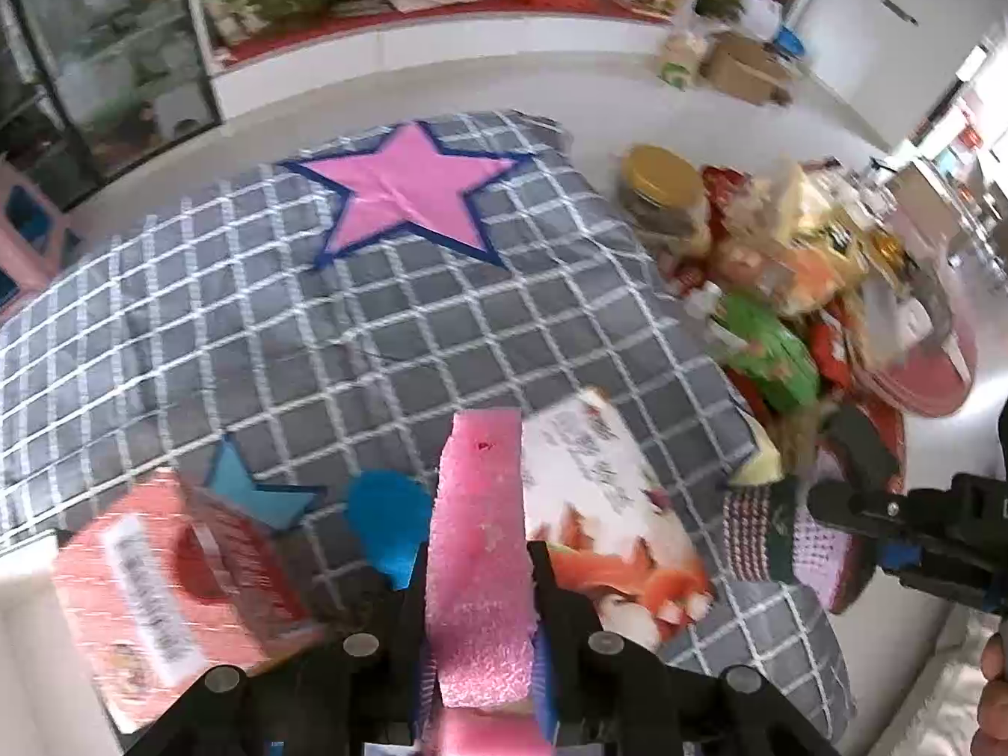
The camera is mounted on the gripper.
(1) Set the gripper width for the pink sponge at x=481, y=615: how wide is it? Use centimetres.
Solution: 2.0 centimetres
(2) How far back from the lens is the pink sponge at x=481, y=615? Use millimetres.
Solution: 83 millimetres.
